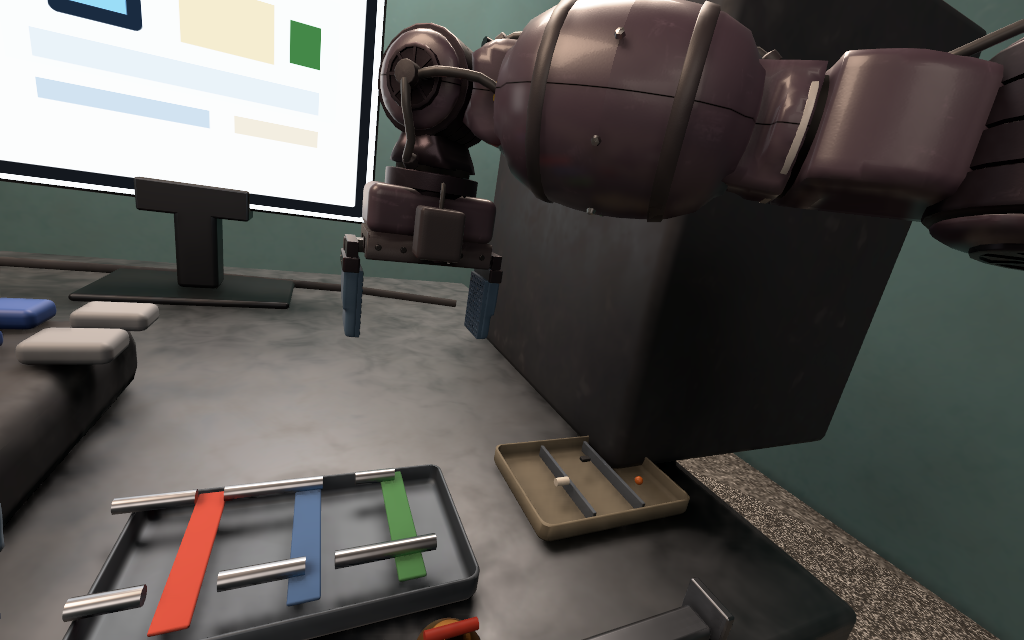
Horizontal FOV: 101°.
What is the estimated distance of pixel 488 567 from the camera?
35.1 cm

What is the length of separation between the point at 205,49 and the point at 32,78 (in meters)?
0.26

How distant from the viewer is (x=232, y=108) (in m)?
0.81

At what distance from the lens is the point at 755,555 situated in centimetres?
41.3

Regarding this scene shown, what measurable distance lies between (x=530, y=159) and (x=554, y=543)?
0.33 metres

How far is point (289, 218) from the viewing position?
86.85 inches

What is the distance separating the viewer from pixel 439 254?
30.1 centimetres

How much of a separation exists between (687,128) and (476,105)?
0.446ft

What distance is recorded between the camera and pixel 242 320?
78.2cm

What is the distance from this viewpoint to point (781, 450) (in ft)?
6.49

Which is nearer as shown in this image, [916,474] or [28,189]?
[916,474]

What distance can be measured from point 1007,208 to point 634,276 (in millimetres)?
303

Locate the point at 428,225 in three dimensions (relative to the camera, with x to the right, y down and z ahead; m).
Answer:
(-0.057, -0.065, 0.292)

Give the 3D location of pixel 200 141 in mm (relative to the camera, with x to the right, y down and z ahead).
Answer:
(-590, -338, 808)

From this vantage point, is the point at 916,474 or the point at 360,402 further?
the point at 916,474

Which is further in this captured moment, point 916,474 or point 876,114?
point 916,474

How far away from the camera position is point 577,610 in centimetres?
32.6

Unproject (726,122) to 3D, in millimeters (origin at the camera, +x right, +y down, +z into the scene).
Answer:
(108, -100, 216)

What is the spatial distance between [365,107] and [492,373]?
24.61 inches

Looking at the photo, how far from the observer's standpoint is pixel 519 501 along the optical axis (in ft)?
1.39

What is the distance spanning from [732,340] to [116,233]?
101.04 inches

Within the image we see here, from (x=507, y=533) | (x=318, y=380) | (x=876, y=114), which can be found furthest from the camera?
(x=318, y=380)

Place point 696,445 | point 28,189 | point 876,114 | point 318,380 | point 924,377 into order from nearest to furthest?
point 876,114
point 696,445
point 318,380
point 924,377
point 28,189
